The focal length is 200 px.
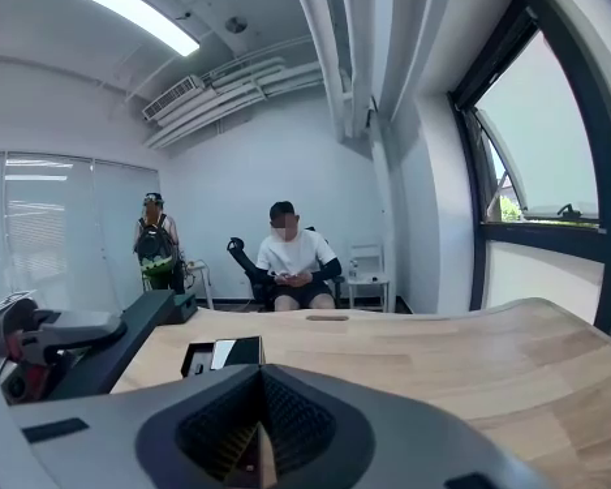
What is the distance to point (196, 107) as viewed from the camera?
205.8cm

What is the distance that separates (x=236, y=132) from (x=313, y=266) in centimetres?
228.6

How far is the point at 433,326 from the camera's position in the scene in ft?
1.336

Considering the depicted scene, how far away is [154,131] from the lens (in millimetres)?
2505

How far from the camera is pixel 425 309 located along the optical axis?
1.449m

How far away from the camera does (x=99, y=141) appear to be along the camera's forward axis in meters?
1.605

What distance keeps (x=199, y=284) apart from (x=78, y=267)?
166.2 cm

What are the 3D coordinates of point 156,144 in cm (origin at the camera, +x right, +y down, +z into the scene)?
(-216.0, -162.9, 234.5)

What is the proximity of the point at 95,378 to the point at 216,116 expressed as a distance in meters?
2.998

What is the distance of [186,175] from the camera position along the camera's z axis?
2.677 meters

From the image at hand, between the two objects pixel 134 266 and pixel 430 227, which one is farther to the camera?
pixel 134 266

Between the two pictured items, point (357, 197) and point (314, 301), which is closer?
point (314, 301)

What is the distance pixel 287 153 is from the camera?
238.7 cm

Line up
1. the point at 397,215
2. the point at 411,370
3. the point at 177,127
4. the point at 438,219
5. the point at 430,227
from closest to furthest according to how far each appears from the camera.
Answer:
the point at 411,370 → the point at 438,219 → the point at 430,227 → the point at 397,215 → the point at 177,127

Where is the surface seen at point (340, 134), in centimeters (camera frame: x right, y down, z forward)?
(41.6, -120.3, 210.9)

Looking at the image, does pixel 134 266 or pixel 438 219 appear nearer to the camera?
pixel 438 219

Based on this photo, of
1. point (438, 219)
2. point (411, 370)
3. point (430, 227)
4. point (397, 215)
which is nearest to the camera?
point (411, 370)

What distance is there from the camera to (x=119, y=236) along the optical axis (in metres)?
1.886

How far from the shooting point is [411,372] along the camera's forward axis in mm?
276

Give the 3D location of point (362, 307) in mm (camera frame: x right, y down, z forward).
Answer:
(670, 695, 2193)

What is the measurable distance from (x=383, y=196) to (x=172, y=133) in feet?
9.356

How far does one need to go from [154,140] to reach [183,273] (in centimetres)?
217.0

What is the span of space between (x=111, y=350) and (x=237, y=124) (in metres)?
3.075
